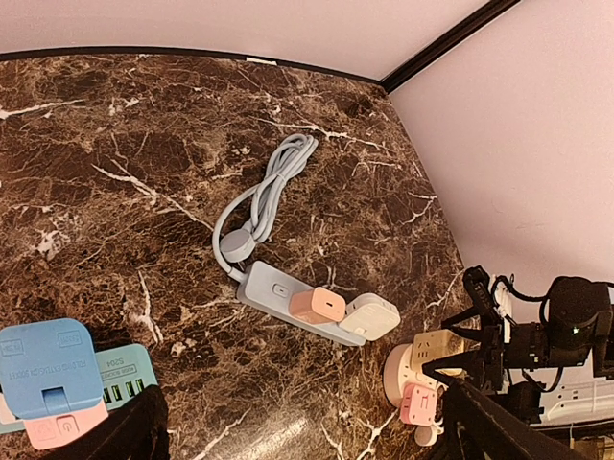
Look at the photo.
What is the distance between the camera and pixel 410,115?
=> I'd estimate 77.3 cm.
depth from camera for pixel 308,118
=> Its depth is about 51.5 cm.
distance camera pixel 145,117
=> Its depth is about 34.4 cm.
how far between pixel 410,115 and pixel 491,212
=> roughly 31.6 cm
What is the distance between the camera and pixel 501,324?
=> 32.1 cm or so.
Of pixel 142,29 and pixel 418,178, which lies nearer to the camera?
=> The closer one is pixel 142,29.
